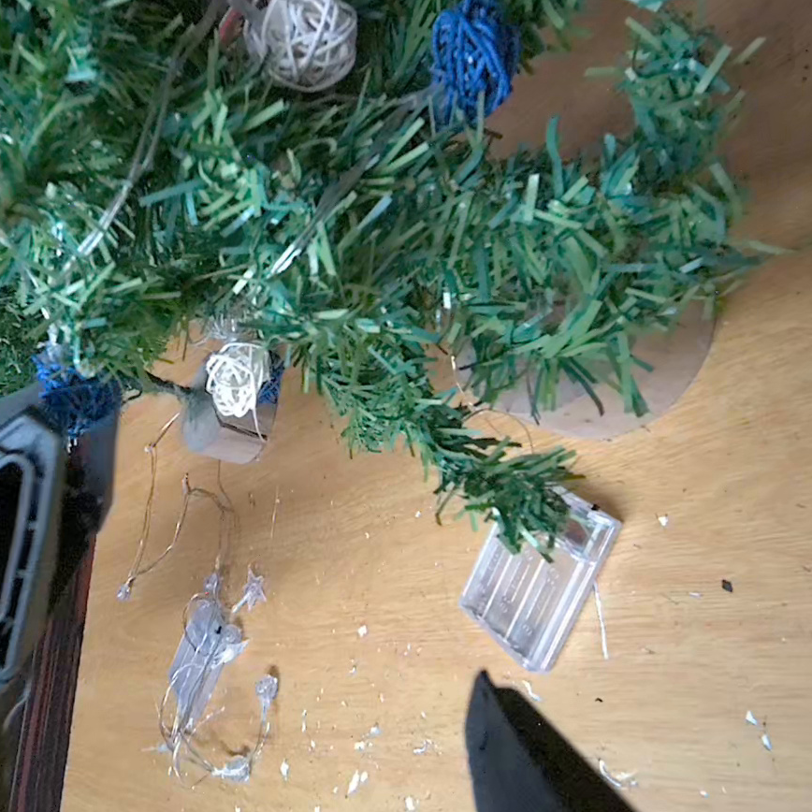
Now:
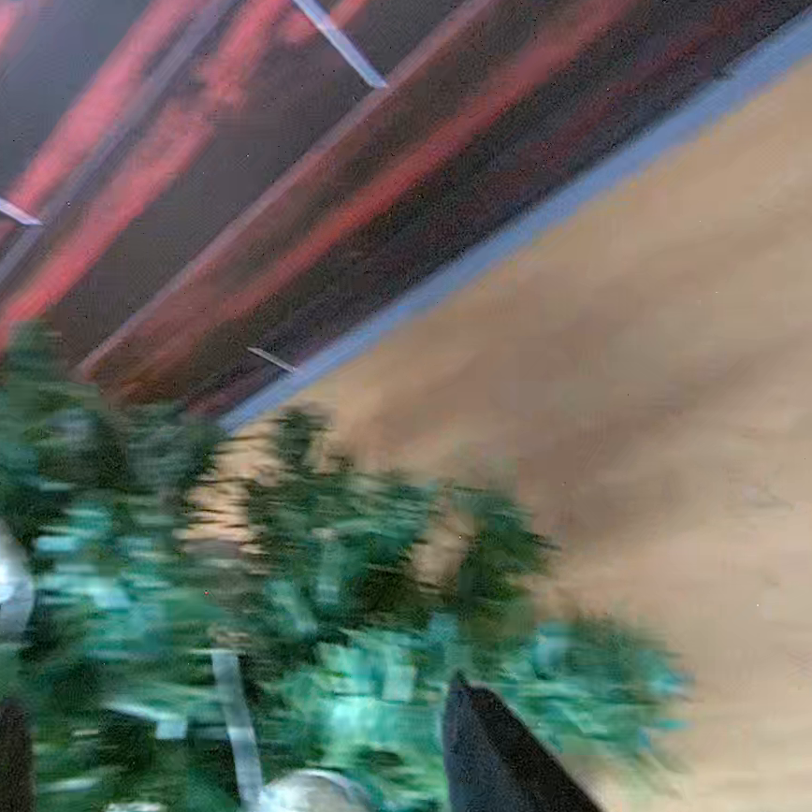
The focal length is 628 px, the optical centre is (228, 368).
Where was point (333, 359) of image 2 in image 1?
hidden
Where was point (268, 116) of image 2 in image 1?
out of view
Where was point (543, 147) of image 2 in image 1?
out of view
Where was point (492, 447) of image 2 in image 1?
hidden
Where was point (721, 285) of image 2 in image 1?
out of view
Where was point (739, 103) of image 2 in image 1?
out of view
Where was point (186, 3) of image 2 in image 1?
out of view
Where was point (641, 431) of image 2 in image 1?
out of view
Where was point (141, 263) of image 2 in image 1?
out of view
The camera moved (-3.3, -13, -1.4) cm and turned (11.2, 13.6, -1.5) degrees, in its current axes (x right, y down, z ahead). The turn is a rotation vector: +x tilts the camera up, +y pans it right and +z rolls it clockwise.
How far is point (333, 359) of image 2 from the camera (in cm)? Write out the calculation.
In image 1: hidden, so can't triangulate
Depth: about 56.7 cm
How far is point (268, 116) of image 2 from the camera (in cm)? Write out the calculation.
In image 1: out of view, so can't triangulate
Depth: about 41.0 cm
